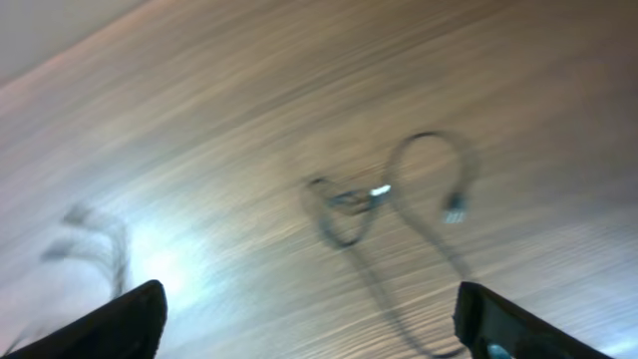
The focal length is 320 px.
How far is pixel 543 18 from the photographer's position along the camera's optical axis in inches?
14.26

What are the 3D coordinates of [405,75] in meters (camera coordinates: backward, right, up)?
(-0.381, 0.106, 0.122)

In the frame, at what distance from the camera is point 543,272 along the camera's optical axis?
333mm

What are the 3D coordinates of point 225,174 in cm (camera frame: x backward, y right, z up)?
(-40.5, -11.3, 0.6)

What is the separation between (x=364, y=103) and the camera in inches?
15.19

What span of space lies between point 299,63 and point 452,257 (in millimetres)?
291

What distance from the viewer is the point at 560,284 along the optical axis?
1.081 feet

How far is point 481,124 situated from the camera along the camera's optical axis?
0.361 m

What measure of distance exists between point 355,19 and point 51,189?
47.1cm

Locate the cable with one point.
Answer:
(400, 199)

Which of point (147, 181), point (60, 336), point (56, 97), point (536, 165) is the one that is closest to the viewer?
point (60, 336)

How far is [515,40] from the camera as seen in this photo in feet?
1.196

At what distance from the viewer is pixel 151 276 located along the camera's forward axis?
1.331ft

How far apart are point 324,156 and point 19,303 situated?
17.98 inches

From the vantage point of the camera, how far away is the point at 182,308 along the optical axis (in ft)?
1.291

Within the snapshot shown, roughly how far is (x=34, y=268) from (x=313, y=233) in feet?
1.275

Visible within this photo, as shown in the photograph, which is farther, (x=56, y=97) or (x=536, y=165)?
(x=56, y=97)

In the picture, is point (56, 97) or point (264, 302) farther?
point (56, 97)
